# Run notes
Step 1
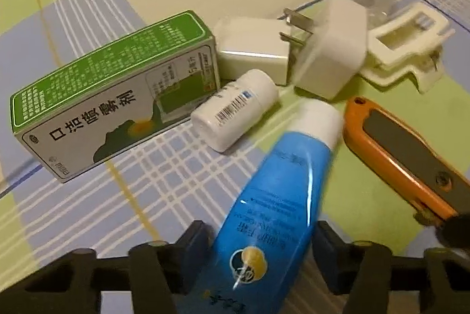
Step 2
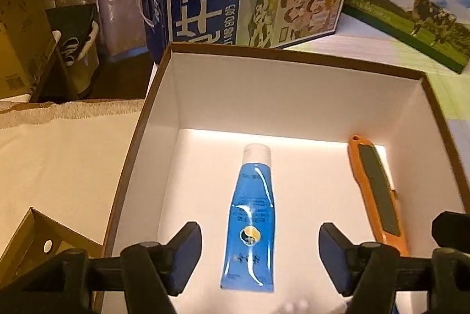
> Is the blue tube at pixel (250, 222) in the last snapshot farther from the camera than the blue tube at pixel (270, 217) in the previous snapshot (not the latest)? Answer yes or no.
Yes.
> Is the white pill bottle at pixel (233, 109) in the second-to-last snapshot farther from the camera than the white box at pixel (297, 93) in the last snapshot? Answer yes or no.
No.
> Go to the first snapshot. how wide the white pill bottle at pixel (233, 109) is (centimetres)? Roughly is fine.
Approx. 3cm.
